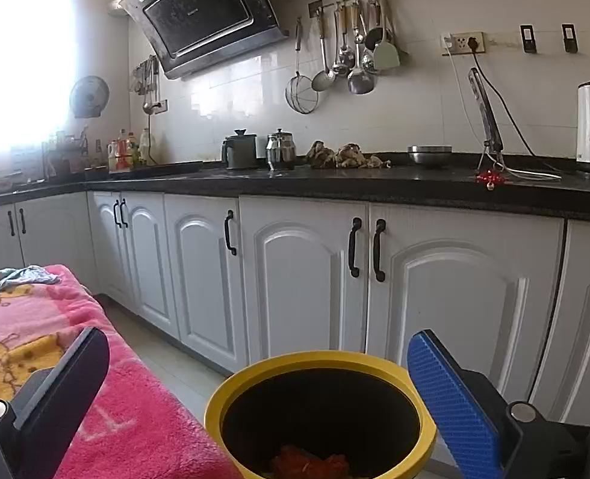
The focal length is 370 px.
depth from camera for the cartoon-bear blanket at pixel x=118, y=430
I'd say 28.3 cm.
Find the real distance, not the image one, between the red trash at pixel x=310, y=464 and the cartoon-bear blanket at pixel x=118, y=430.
roughly 30.2 cm
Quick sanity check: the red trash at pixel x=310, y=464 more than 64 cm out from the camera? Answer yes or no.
No
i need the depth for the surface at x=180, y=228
I'd say 120.4 cm.
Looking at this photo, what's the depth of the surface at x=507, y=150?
Its depth is about 98.3 cm.
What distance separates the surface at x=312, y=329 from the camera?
It's about 90.7 cm away.
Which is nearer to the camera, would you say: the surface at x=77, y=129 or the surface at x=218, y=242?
That's the surface at x=218, y=242.
